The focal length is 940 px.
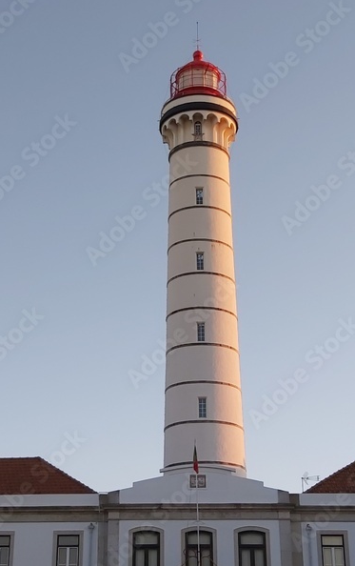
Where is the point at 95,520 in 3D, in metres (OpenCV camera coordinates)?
(-2.38, 6.90, 28.15)

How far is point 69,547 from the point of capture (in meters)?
28.0

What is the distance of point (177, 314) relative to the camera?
1271 inches

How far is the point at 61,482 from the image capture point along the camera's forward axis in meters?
29.3

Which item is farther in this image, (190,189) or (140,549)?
(190,189)

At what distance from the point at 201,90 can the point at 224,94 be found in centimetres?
133

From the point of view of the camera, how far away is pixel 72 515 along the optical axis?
28155 millimetres

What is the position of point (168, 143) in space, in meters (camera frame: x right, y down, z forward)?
(-0.33, -5.35, 35.85)

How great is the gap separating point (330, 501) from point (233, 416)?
4587mm

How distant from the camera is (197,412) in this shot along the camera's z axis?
1214 inches

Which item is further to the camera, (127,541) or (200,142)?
(200,142)

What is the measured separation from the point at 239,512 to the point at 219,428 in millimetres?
3495

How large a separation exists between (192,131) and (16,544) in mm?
15691

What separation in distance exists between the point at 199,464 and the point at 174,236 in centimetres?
814

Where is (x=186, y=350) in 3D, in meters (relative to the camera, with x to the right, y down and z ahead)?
(0.29, 2.22, 31.64)

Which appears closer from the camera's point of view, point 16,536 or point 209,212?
point 16,536

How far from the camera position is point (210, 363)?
103 ft

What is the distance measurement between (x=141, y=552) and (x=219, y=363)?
671cm

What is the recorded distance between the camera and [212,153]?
34.5 meters

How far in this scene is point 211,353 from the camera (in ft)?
103

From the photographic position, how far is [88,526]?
1105 inches
